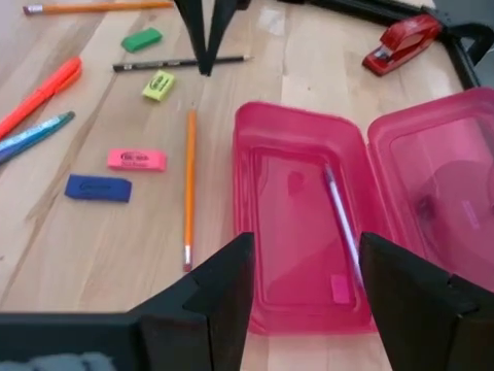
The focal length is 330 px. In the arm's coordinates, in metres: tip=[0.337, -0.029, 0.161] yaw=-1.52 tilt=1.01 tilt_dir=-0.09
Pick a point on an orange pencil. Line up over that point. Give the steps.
Orange pencil: at (191, 134)
Where the gripper would land: (236, 349)
Gap right in the picture ≈ -0.061 m
Gap up in the picture ≈ 0.198 m
Picture right, in the arm's axes = (cos(yaw), sin(yaw)) = (cos(-1.52), sin(-1.52)) = (0.051, -0.999)
Picture up, in the arm's axes = (-sin(yaw), cos(yaw)) = (0.999, 0.051)
Move = gap right × picture right + gap up × picture up = -0.061 × (0.051, -0.999) + 0.198 × (0.999, 0.051) = (0.195, 0.071) m
New position = tip + move = (0.337, -0.029) + (0.195, 0.071) = (0.532, 0.042) m
Distance to move = √(0.195² + 0.071²) = 0.208 m
Lined up before moving (within 0.02 m)? 0.208 ≥ 0.02, so no
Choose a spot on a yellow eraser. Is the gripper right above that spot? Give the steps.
Yellow eraser: at (162, 82)
Where the gripper would land: (236, 349)
Gap right in the picture ≈ -0.105 m
Gap up in the picture ≈ 0.265 m
Picture right, in the arm's axes = (cos(yaw), sin(yaw)) = (cos(-1.52), sin(-1.52)) = (0.051, -0.999)
Picture up, in the arm's axes = (-sin(yaw), cos(yaw)) = (0.999, 0.051)
Move = gap right × picture right + gap up × picture up = -0.105 × (0.051, -0.999) + 0.265 × (0.999, 0.051) = (0.259, 0.118) m
New position = tip + move = (0.337, -0.029) + (0.259, 0.118) = (0.596, 0.089) m
Distance to move = √(0.259² + 0.118²) = 0.285 m
Lined up (within 0.02 m)? 0.285 ≥ 0.02, so no
